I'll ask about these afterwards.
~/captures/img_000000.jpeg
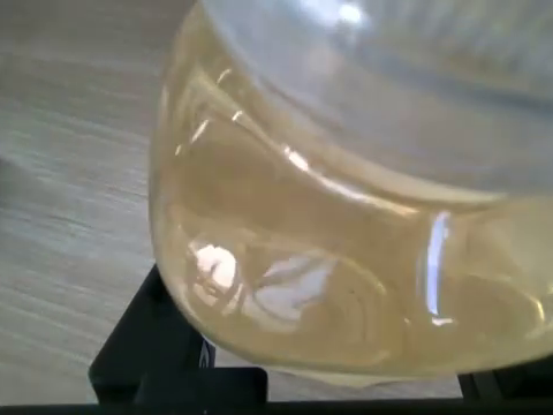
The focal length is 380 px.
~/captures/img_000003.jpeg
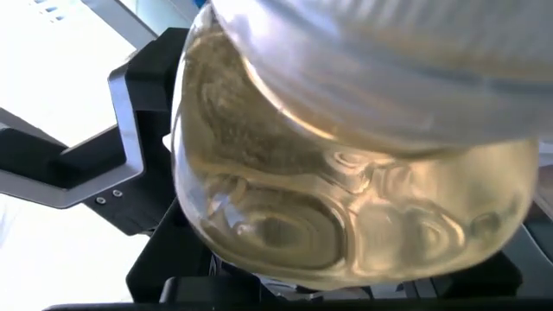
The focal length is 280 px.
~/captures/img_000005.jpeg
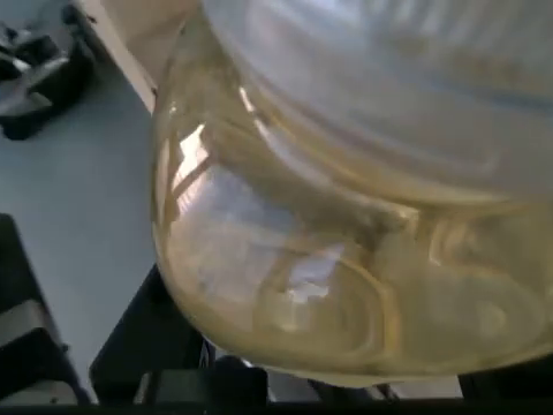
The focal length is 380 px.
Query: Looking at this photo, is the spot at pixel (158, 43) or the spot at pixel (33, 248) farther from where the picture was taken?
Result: spot at pixel (33, 248)
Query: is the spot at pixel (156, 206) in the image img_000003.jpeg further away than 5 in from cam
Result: yes
